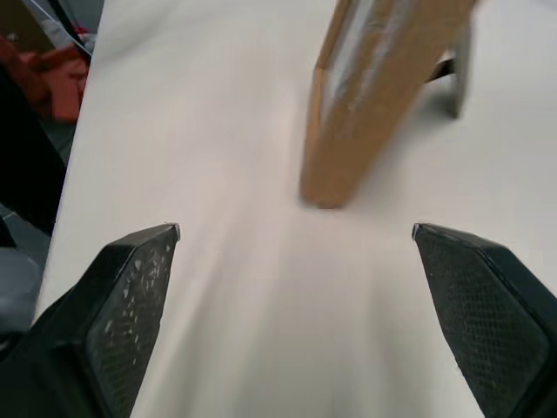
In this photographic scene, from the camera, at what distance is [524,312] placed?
59 millimetres

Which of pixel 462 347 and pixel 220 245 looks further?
pixel 220 245

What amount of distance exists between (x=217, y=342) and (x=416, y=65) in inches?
5.24

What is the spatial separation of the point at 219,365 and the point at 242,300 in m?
0.028

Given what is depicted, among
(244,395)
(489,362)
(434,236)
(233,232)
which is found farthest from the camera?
(233,232)

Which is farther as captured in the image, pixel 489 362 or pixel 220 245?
pixel 220 245

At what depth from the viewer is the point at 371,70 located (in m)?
0.130

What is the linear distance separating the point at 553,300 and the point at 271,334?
103 mm

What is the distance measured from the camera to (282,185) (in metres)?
0.193

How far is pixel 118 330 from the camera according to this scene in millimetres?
62

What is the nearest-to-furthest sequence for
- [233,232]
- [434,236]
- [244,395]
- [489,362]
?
[489,362] → [434,236] → [244,395] → [233,232]

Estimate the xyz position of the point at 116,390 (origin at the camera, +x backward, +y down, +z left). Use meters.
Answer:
(-0.061, 0.033, 0.028)

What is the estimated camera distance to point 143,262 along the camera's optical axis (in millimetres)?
75

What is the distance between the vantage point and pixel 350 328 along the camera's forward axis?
0.137 metres

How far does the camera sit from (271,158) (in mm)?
206

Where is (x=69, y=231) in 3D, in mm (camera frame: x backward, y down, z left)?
(-191, 13, 115)

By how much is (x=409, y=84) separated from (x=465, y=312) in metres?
0.089

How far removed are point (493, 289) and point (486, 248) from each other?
10 millimetres

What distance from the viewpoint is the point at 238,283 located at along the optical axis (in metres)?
0.159

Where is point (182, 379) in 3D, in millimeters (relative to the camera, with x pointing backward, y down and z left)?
(-134, 67, 36)

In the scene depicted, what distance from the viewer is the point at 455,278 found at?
8.0cm

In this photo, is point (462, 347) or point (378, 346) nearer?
point (462, 347)
